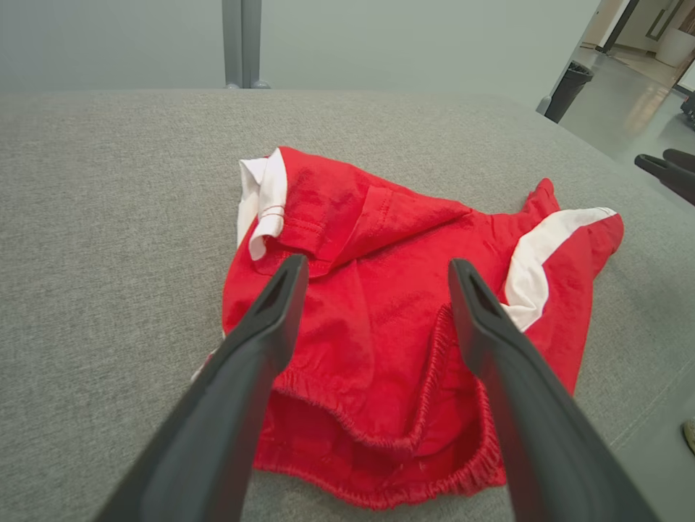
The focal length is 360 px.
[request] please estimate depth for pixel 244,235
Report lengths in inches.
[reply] 8.5 inches
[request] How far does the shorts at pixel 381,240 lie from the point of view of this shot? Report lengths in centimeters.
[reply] 22.5 centimeters
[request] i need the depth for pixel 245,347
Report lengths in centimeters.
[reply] 7.5 centimeters
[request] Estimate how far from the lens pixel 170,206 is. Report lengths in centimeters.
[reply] 23.4 centimeters
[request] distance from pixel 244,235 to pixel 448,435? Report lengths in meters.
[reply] 0.156 meters
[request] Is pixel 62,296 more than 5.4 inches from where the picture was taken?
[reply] yes
